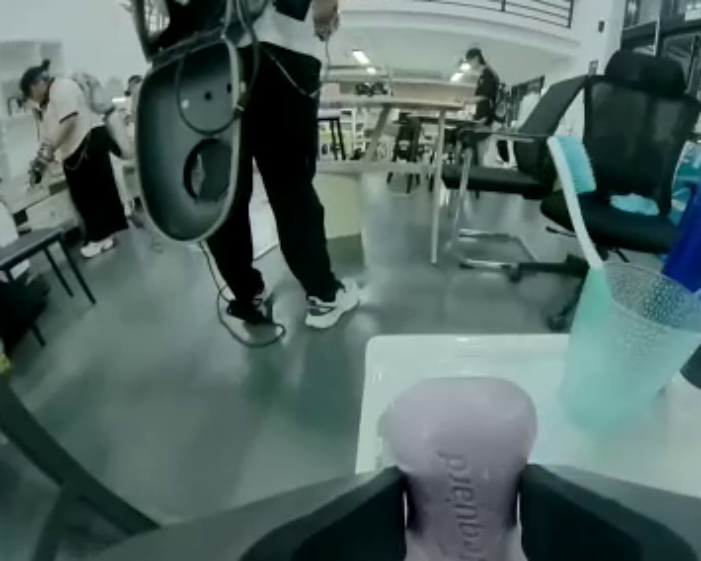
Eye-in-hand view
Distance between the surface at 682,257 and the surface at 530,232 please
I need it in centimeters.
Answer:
191.3 cm
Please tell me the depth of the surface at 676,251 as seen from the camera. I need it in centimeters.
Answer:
11.0 cm
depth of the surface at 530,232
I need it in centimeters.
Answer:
172.5 cm
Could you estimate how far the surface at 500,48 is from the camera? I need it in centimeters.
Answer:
409.8 cm
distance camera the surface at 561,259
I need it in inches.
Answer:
51.1 in
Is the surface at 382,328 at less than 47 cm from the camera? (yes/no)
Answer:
no
